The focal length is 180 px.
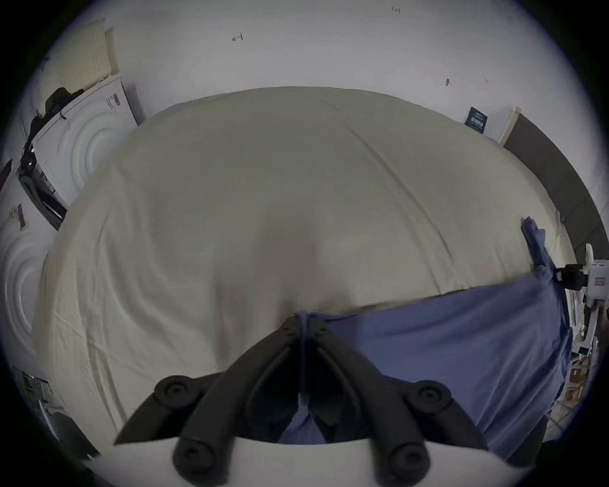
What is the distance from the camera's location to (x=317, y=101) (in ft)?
1.25

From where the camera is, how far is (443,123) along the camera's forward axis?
1.400ft

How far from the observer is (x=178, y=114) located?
0.41m

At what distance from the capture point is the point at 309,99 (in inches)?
15.30

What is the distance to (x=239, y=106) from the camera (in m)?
0.37

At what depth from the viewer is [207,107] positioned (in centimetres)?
41.5

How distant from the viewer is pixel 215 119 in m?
0.33

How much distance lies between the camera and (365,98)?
1.490ft
